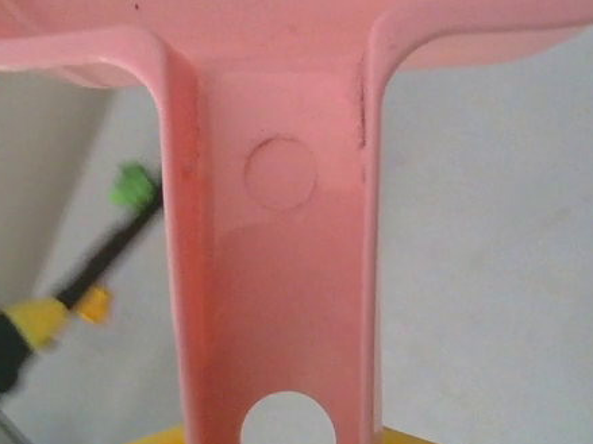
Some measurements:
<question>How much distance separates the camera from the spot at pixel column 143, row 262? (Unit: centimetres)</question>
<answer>About 59.0 centimetres from the camera.</answer>
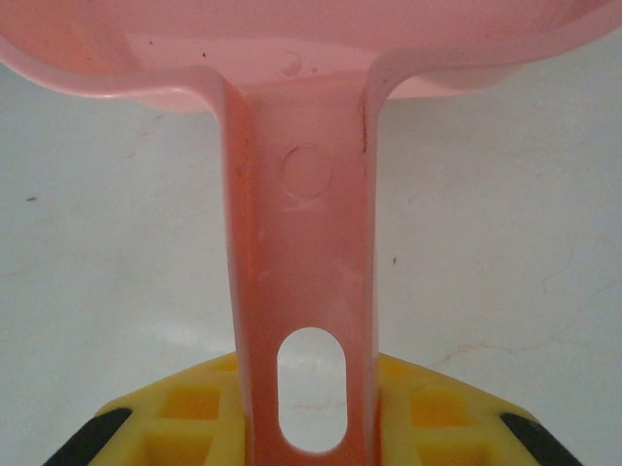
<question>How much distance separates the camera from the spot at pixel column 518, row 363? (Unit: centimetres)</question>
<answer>About 16.3 centimetres from the camera.</answer>
